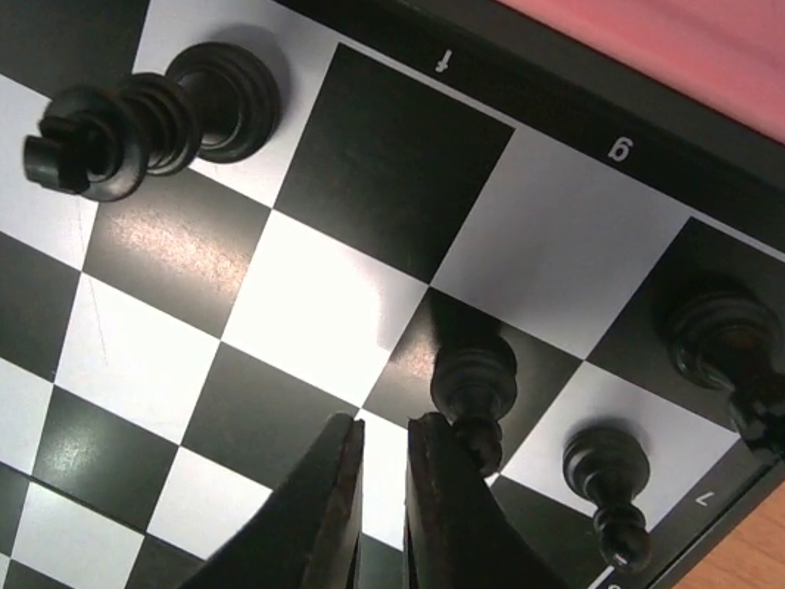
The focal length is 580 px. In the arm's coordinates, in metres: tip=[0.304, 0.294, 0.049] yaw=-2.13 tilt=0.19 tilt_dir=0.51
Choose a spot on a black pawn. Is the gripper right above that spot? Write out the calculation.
Black pawn: at (476, 389)
Spot straight below the gripper: (407, 379)
Error right in the image ~ 0.013 m
Error up in the image ~ 0.006 m
Image right, in the arm's axes = (cos(yaw), sin(yaw)) = (cos(-2.13), sin(-2.13)) = (-0.531, -0.848)
Image up, in the arm's axes = (-sin(yaw), cos(yaw)) = (0.848, -0.531)
Move = error right * image right + error up * image up = 0.013 * (-0.531, -0.848) + 0.006 * (0.848, -0.531) = (-0.002, -0.014) m
Target = tip + move = (0.304, 0.294) + (-0.002, -0.014) = (0.302, 0.280) m
Distance to move = sqrt((-0.002)**2 + (-0.014)**2) = 0.014 m
Lined up (within 0.02 m)? 0.014 < 0.02, so yes
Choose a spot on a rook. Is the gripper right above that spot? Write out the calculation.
Rook: at (737, 348)
Spot straight below the gripper: (407, 379)
Error right in the image ~ 0.052 m
Error up in the image ~ 0.019 m
Image right, in the arm's axes = (cos(yaw), sin(yaw)) = (cos(-2.13), sin(-2.13)) = (-0.531, -0.848)
Image up, in the arm's axes = (-sin(yaw), cos(yaw)) = (0.848, -0.531)
Move = error right * image right + error up * image up = 0.052 * (-0.531, -0.848) + 0.019 * (0.848, -0.531) = (-0.012, -0.054) m
Target = tip + move = (0.304, 0.294) + (-0.012, -0.054) = (0.292, 0.240) m
Distance to move = sqrt((-0.012)**2 + (-0.054)**2) = 0.055 m
Lined up (within 0.02 m)? 0.055 >= 0.02, so no
